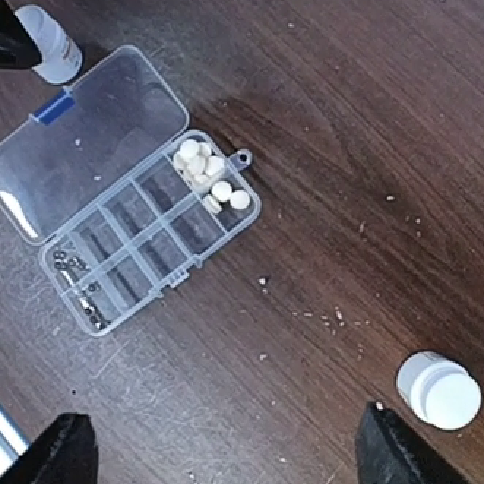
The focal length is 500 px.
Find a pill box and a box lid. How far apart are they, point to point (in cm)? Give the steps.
Pill box: at (85, 180), depth ≈ 31.1 cm
Box lid: at (117, 114), depth ≈ 31.9 cm
Difference across the image ≈ 4.7 cm
Depth difference = 31.9 - 31.1 = 0.8 cm
Straight-line distance = sqrt(difference across the image^2 + depth difference^2) = sqrt(4.7^2 + 0.8^2) = 4.8 cm
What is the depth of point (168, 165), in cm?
29.5
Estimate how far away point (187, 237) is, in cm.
28.9
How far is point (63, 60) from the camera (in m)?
0.311
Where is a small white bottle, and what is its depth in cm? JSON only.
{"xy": [439, 389], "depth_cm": 20.0}
